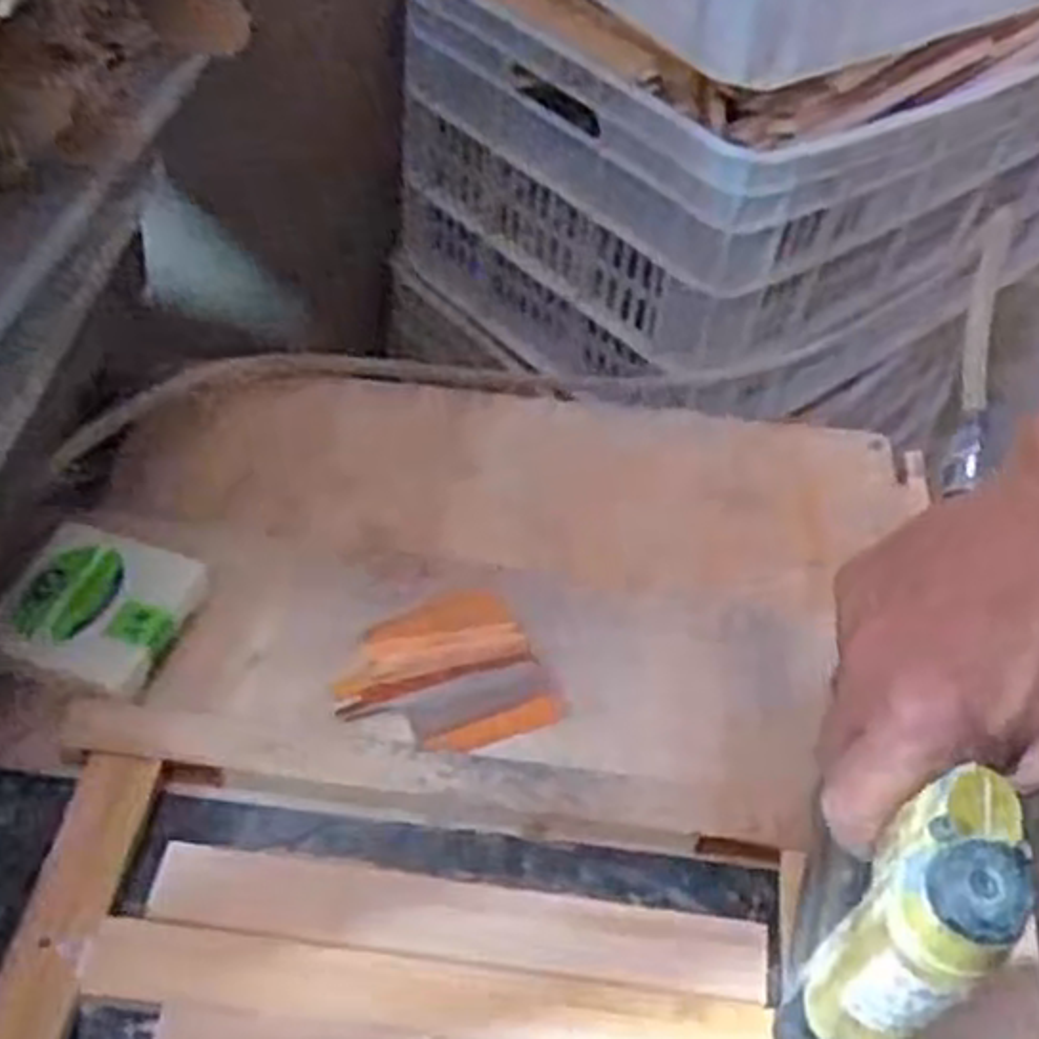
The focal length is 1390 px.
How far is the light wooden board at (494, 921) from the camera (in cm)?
50.7
